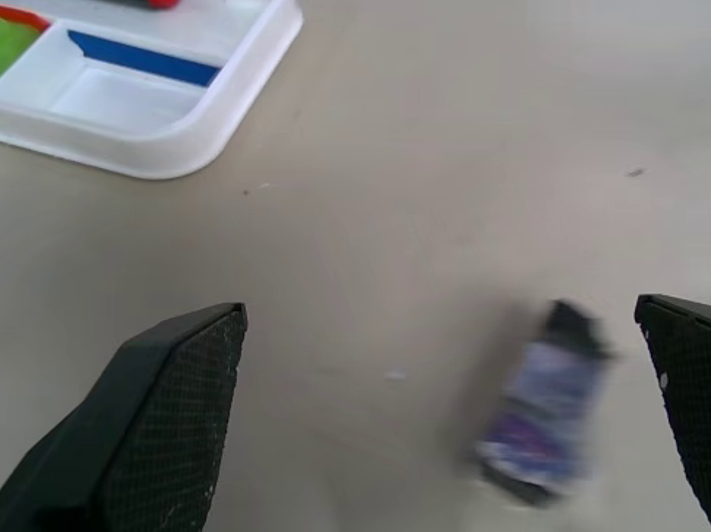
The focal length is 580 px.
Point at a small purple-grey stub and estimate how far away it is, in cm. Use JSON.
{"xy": [542, 402], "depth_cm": 13.4}
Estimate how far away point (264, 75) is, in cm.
20.0
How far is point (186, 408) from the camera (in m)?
0.075
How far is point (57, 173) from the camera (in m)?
0.183
